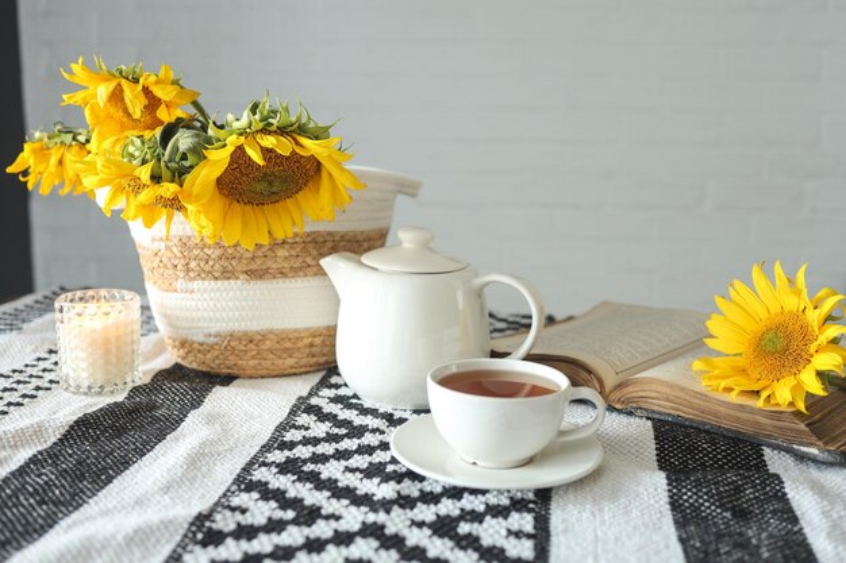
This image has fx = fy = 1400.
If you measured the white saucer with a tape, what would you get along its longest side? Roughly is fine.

Around 6 inches, longest side.

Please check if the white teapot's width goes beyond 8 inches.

No.

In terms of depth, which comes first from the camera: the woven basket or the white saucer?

The white saucer, it seems.

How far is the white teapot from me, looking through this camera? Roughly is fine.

45 inches or so.

